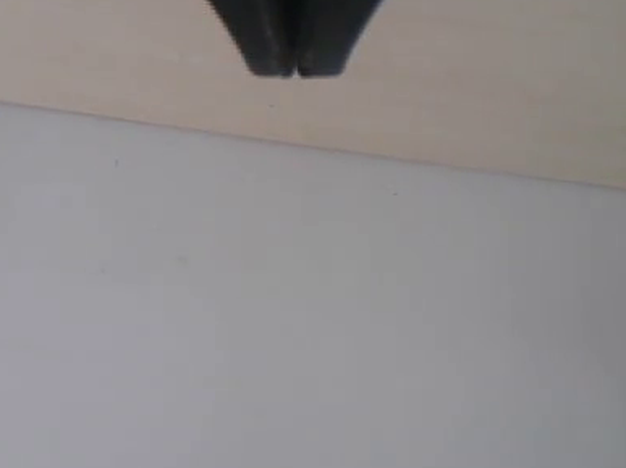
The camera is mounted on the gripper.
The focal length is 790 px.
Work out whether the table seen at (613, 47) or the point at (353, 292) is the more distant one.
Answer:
the point at (353, 292)
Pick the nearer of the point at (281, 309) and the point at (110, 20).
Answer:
the point at (110, 20)
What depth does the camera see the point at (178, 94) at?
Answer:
0.667 meters
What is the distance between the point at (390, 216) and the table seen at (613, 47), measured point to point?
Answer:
0.244 meters
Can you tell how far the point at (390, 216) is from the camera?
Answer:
0.698 meters
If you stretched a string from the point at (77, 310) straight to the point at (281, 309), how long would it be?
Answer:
0.173 meters
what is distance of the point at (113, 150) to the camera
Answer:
0.726 meters
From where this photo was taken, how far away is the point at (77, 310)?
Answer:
0.671 meters
